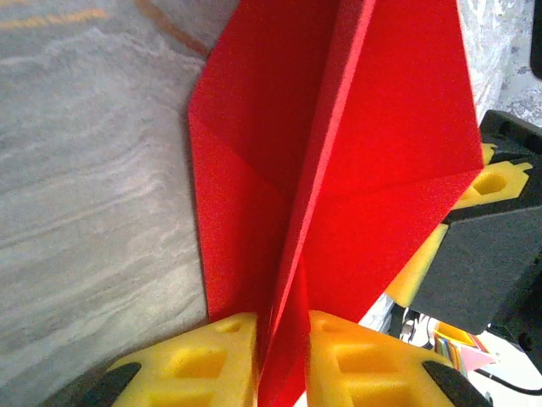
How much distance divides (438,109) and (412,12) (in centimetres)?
2.1

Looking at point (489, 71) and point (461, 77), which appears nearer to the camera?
point (461, 77)

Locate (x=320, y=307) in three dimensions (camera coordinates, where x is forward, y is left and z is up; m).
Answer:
(0.092, -0.013, -0.029)

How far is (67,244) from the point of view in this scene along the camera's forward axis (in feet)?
0.18

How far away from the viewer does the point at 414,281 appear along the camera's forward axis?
0.354 feet

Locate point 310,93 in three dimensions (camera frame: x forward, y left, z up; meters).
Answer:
(0.071, -0.008, 0.024)

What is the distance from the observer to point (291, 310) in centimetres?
8.3

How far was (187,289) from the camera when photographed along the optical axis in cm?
8.2

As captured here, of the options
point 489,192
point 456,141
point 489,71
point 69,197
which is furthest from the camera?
point 489,71

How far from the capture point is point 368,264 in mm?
87

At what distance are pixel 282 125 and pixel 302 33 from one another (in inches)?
0.75

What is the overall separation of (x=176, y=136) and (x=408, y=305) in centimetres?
9.5

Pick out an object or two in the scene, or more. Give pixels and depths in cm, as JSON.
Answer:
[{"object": "paper plane", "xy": [339, 170], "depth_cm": 8.0}]

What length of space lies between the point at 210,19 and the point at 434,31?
1.82 inches

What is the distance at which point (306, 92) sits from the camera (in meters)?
0.07

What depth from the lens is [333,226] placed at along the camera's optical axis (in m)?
0.08

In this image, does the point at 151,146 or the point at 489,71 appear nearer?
the point at 151,146

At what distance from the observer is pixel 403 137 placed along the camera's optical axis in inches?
3.00
